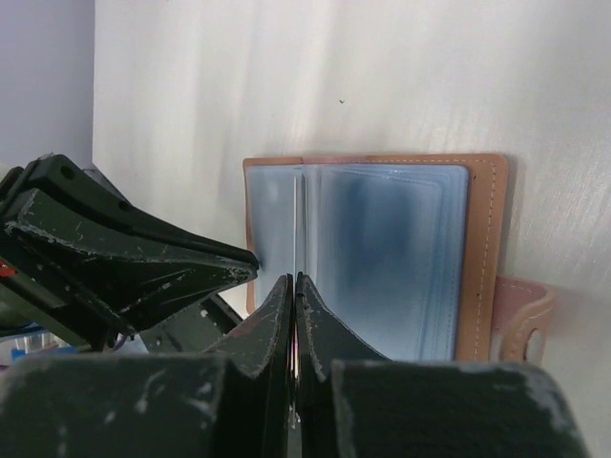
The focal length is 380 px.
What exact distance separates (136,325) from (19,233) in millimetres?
81

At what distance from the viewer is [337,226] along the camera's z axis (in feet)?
0.602

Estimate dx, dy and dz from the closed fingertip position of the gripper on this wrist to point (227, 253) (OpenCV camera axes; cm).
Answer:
(-4.2, -0.8, 6.9)

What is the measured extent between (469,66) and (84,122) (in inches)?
27.34

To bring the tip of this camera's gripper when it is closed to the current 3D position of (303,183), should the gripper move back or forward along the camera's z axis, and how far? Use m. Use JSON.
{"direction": "forward", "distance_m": 0.051}

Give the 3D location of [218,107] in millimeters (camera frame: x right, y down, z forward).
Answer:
(-65, -93, 278)

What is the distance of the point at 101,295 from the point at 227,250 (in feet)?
0.230

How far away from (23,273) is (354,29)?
0.613ft

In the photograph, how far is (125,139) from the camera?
0.465 m

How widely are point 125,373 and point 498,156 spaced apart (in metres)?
0.130

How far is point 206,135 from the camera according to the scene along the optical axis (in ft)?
0.966

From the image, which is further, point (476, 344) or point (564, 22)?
point (476, 344)

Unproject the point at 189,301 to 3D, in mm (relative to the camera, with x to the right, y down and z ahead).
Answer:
(-70, 42, 226)

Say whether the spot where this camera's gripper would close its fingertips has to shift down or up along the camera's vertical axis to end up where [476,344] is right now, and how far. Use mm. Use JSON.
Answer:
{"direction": "down", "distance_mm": 20}

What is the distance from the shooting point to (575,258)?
0.112 metres

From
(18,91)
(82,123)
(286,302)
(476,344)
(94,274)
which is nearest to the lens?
(286,302)

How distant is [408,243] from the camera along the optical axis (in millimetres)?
151

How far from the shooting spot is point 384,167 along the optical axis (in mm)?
159

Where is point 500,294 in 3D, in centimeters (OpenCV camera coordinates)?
(6.7, 2.1, 12.8)

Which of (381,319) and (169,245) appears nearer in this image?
(381,319)

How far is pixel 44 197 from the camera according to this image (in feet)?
0.557

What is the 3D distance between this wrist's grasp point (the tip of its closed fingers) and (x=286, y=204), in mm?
72

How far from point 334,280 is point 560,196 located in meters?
0.104

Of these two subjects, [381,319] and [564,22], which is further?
[381,319]

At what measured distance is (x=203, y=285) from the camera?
0.731ft

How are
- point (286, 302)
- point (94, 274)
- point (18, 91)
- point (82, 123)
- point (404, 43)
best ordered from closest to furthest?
point (286, 302) < point (404, 43) < point (94, 274) < point (18, 91) < point (82, 123)

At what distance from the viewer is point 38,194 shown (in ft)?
0.552
